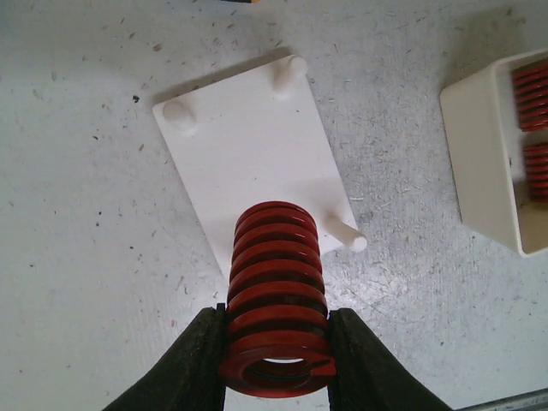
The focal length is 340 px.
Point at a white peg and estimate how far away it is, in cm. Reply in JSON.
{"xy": [295, 68], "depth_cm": 20.1}
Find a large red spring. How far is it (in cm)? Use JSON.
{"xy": [278, 357], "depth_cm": 7.6}
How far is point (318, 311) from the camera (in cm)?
8.6
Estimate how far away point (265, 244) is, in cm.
9.8
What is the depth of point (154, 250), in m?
0.28
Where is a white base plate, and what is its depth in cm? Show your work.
Location: (255, 149)
Opposite edges: (189, 197), (329, 146)
Apparent size = √((329 − 189)² + (197 − 146)²) = 149 px
Physical size ≈ 11.9 cm
Depth = focal length × physical size ÷ apparent size = 340 × 11.9 ÷ 149 = 27.2 cm
